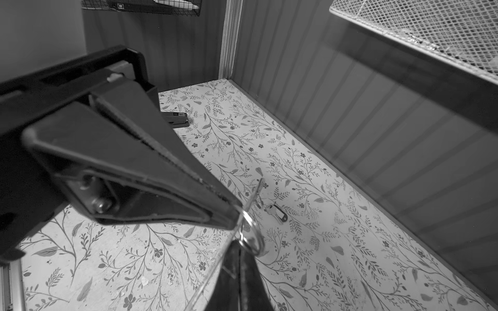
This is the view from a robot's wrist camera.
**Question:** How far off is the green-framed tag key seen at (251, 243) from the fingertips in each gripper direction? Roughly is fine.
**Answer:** Right by 1 cm, up by 1 cm, back by 0 cm.

